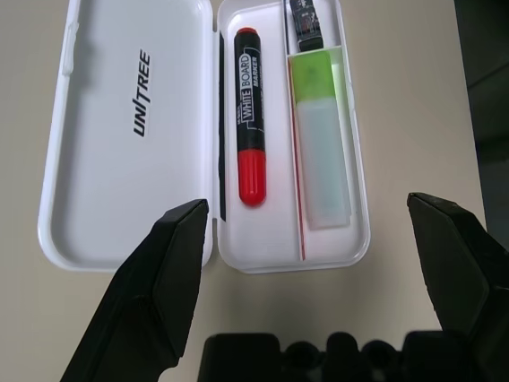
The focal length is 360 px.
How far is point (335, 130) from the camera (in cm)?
21.8
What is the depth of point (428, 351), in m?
0.062
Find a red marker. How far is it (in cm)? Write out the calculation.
Location: (246, 42)
Endpoints: (237, 117), (263, 116)
Size in pixels = √((263 - 237)² + (117 - 116)²) = 26 px
Real size ≈ 1.7 cm
Depth = focal length · real size / size in pixels = 360 · 1.7 / 26 = 23.5 cm
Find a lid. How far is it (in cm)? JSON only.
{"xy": [133, 132], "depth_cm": 18.7}
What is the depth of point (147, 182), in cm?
18.8
